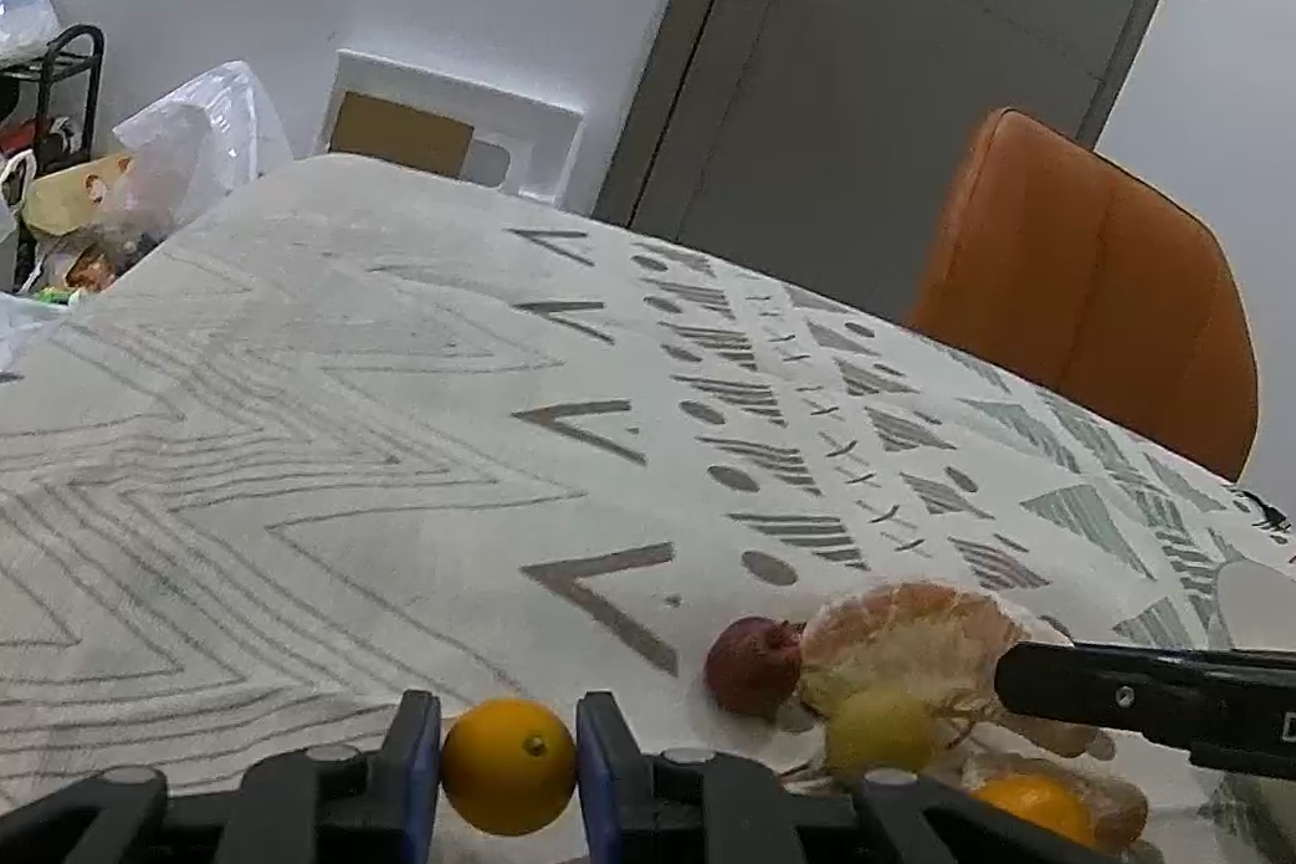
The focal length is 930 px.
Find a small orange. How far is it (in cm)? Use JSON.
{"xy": [511, 766], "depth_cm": 12.9}
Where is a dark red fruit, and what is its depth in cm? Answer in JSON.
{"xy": [753, 666], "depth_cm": 21.5}
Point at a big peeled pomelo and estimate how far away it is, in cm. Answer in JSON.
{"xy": [908, 629], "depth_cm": 22.0}
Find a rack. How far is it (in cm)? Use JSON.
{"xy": [92, 61], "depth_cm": 145.4}
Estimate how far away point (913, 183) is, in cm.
157.2
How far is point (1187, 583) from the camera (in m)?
0.36
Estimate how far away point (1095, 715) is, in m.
0.17
